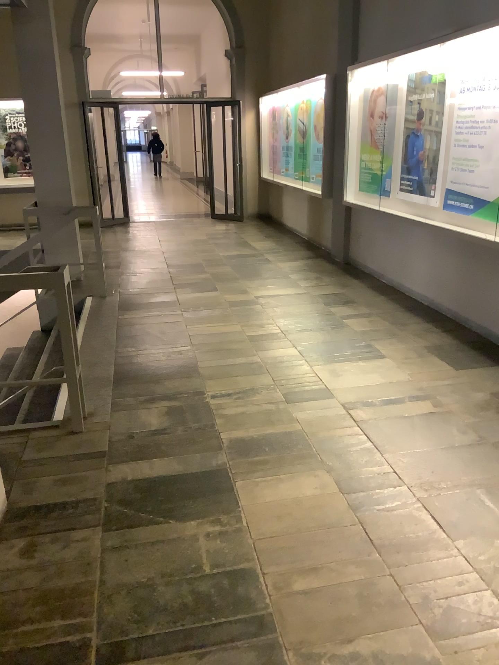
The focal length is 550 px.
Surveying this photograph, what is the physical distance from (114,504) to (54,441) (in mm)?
705

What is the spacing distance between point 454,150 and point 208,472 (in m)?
3.25

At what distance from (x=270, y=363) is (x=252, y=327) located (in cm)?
76

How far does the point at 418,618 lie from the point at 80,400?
225cm

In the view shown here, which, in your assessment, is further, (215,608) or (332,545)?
(332,545)

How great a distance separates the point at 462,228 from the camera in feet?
13.9

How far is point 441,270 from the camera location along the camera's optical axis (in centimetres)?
465

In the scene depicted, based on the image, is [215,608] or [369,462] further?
[369,462]

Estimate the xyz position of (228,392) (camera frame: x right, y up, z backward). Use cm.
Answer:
(-12, -42, -347)

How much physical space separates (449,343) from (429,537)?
2.34 metres

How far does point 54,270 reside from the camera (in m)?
2.85

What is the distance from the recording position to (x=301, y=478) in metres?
2.57

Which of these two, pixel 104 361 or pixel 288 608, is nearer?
pixel 288 608

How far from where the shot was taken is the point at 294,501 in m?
2.40

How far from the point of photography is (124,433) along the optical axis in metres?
3.00

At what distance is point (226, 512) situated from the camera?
2.35 metres

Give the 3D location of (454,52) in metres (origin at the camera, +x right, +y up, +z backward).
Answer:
(1.57, 2.08, -4.20)

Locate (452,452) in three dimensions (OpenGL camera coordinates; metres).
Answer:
(1.01, -0.63, -2.74)

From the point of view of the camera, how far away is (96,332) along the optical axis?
458cm

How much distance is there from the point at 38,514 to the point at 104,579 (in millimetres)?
517

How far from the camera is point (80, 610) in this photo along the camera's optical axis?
1.87m

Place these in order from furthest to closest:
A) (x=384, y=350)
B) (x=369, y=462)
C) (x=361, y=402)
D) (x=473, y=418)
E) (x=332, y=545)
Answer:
(x=384, y=350)
(x=361, y=402)
(x=473, y=418)
(x=369, y=462)
(x=332, y=545)

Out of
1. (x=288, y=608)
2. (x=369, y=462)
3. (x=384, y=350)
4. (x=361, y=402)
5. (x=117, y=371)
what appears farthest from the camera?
(x=384, y=350)
